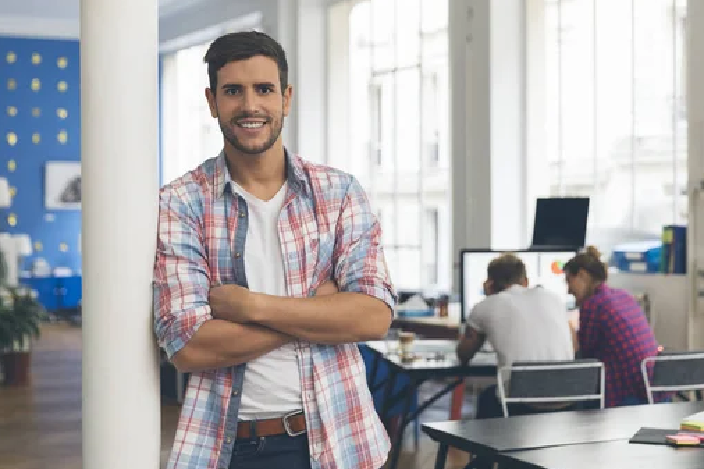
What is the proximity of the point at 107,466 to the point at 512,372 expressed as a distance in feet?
9.97

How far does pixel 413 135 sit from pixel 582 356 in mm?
5676

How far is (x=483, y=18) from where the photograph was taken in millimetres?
9536

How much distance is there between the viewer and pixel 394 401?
21.3ft

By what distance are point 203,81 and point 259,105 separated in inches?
563

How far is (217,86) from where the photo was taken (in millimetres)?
2356

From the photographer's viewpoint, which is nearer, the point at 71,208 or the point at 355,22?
the point at 355,22

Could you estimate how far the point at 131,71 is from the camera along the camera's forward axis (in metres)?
2.42

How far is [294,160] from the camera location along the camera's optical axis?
2.44 m

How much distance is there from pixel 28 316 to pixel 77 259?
6868 millimetres

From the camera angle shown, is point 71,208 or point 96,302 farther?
point 71,208

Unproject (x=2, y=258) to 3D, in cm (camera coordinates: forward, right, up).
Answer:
(1146, -338, -23)

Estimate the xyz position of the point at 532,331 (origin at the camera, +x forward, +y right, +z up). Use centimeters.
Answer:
(584, 88, -48)

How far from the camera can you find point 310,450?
7.52ft

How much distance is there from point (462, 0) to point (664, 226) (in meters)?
2.88

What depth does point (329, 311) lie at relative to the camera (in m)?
2.30

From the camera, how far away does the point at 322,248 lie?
2.40 metres

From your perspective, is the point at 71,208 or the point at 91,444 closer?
the point at 91,444

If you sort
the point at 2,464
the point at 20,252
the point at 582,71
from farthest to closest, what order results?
the point at 20,252
the point at 582,71
the point at 2,464

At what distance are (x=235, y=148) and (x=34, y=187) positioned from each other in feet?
51.0

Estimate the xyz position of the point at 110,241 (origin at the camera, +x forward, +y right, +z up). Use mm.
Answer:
(2393, -487, -14)

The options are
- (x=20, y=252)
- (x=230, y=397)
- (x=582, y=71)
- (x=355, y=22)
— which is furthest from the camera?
(x=20, y=252)

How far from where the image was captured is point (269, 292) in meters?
2.37
